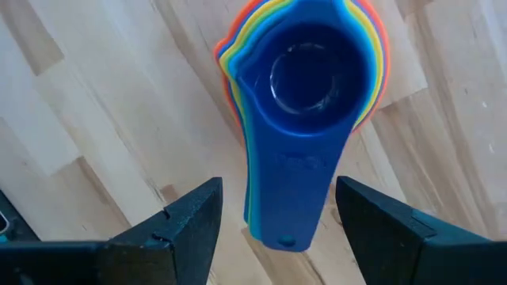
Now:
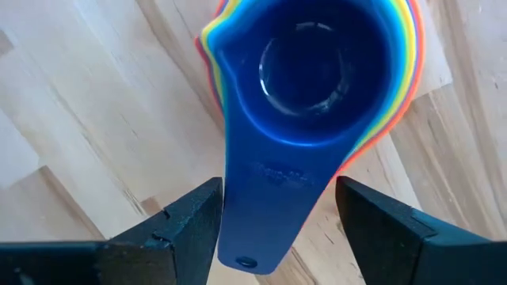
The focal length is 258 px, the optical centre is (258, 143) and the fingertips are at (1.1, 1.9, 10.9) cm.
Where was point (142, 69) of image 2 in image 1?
[167, 75]
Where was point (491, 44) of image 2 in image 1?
[458, 56]
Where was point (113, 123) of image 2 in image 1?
[141, 120]
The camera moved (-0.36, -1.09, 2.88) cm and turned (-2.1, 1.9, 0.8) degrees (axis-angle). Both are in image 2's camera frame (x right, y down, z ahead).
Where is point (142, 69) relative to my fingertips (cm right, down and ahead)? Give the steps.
In image 1: (167, 75)
Lens distortion: small
Without the rotation = (167, 75) rotated by (2.1, -1.9, -0.8) degrees = (155, 65)
Shift in x = 155 - 142 = 13 px
Pixels from centre = 155 - 258 = -103 px
Depth = (focal length · move right - pixels from centre · move ahead) / shift = (258 · (-0.36) - (-103) · 2.88) / 13 = (-92.88 - (-296.64)) / 13 = 203.76 / 13 = 15.7 cm
Right of the camera = (x - centre x) · depth / focal length = (142 - 258) · 15.7 / 258 = -7.1 cm
Down from the camera = (y - centre y) · depth / focal length = (69 - 143) · 15.7 / 258 = -4.5 cm
Offset = (right, down, depth) - fingertips = (-7.1, -4.5, 15.7) - (1.1, 1.9, 10.9) = (-8.2, -6.4, 4.8) cm
Is that point where the fingertips would close? no
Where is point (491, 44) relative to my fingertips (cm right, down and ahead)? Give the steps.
In image 1: (458, 56)
Lens distortion: small
Without the rotation = (458, 56) rotated by (2.1, -1.9, -0.8) degrees = (446, 45)
Shift in x = 446 - 491 = -45 px
Pixels from centre = 446 - 258 = 188 px
Depth = (focal length · move right - pixels from centre · move ahead) / shift = (258 · (-0.36) - 188 · 2.88) / (-45) = (-92.88 - 541.44) / (-45) = -634.32 / (-45) = 14.1 cm
Right of the camera ≈ 12.9 cm
Down from the camera ≈ -5.5 cm
Offset = (right, down, depth) - fingertips = (12.9, -5.5, 14.1) - (1.1, 1.9, 10.9) = (11.8, -7.4, 3.2) cm
Is that point where the fingertips would close? no
